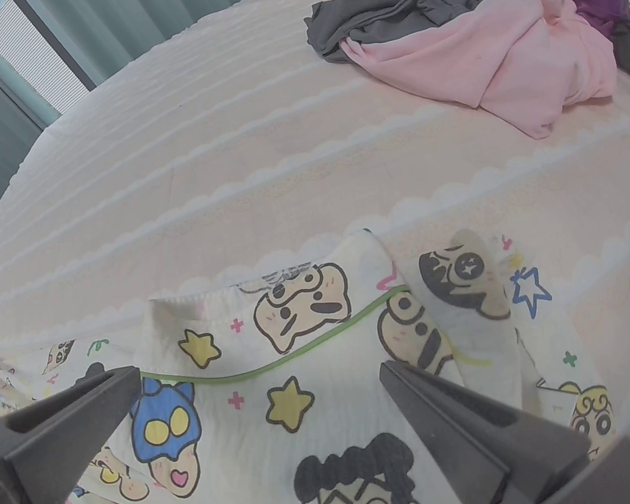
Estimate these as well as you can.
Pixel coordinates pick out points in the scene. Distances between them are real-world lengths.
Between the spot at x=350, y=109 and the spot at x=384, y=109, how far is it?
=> 3.0cm or so.
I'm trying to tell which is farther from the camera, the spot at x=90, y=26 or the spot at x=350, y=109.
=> My answer is the spot at x=90, y=26.
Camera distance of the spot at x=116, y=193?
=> Estimated at 24.5cm.
